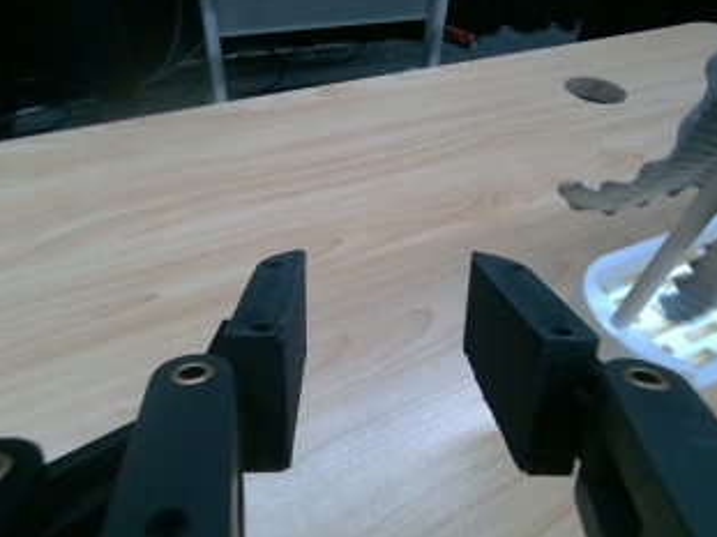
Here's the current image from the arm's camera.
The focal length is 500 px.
Camera distance of point (674, 81)? In centimeters, please. Reply in plain English. Maybe 44.0 cm.
What's the 3D distance point (146, 26) to point (171, 164)? In centimeters, please. Reply in plain English. They're about 160.4 cm apart.
please estimate depth for point (164, 58)
In centimeters, please. Reply in plain English. 169.7 cm.
